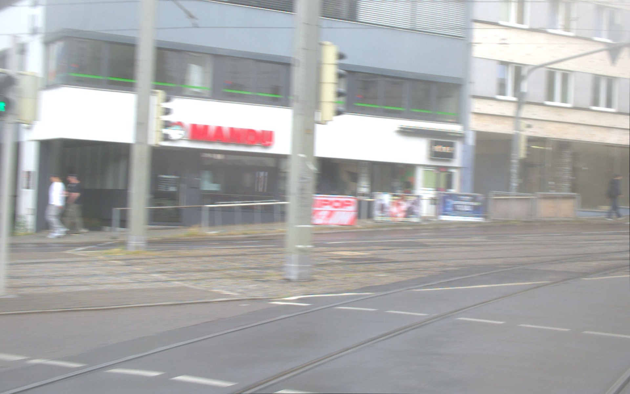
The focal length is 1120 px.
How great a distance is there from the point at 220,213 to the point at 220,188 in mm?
832

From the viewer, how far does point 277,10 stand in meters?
36.6

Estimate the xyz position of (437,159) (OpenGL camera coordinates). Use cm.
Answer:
(442, 118, -3997)

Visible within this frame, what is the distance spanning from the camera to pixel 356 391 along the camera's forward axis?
26.5ft

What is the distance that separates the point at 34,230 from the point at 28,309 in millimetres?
23139

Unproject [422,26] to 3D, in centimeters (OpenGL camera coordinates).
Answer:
(389, 586, -3982)

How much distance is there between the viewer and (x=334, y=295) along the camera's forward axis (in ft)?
45.6

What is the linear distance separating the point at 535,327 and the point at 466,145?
2959 centimetres

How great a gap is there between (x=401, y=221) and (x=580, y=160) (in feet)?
60.0

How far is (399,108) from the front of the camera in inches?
1537

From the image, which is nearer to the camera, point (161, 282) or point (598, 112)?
point (161, 282)

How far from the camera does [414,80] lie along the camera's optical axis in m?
39.5

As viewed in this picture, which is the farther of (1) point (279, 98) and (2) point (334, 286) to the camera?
(1) point (279, 98)

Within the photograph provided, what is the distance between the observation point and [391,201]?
35.2 metres

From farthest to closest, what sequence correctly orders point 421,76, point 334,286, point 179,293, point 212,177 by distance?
point 421,76 → point 212,177 → point 334,286 → point 179,293

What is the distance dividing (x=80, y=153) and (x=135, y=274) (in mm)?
28826

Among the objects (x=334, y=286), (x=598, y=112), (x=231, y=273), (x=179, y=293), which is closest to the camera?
(x=179, y=293)

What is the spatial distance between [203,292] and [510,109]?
29.0m

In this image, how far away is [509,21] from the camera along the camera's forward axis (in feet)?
136

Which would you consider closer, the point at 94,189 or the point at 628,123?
the point at 94,189

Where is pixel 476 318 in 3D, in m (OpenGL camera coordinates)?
(1.76, -1.35, -12.11)

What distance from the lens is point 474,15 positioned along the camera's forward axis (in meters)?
40.8

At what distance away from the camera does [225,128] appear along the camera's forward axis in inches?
1398
